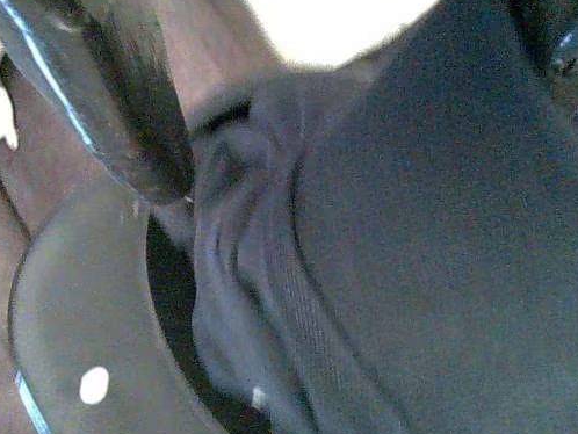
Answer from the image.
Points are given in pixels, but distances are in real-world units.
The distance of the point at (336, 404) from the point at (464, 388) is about 1in.
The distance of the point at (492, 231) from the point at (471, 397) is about 1in.
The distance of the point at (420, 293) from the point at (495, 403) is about 1in.
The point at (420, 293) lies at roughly 3in from the camera.
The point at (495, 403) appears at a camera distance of 3in.
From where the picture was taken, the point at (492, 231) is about 3in away.
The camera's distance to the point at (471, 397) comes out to 3in.
